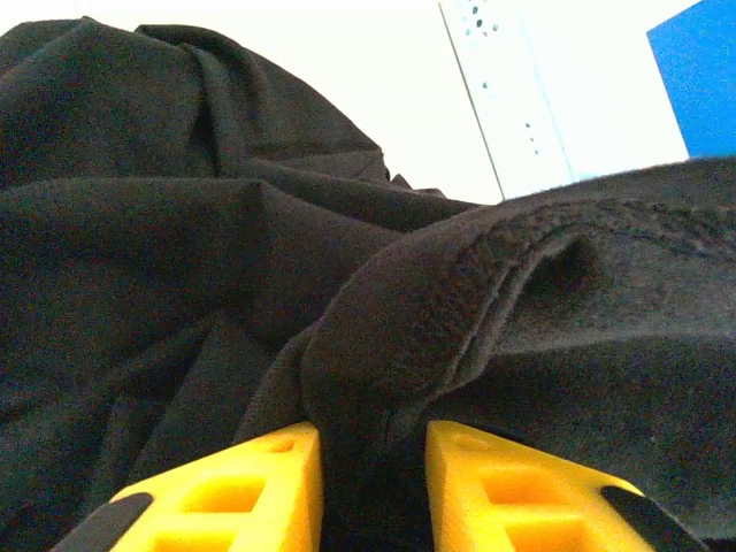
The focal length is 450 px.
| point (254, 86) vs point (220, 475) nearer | Point (220, 475) |
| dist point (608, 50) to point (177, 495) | 0.719 meters |
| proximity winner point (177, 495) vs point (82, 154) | Point (177, 495) |
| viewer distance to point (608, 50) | 0.598 meters |
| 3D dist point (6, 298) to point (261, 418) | 0.128 meters |
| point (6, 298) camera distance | 0.157 meters |
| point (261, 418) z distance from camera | 0.089 meters |
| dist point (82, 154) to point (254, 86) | 0.104 meters |
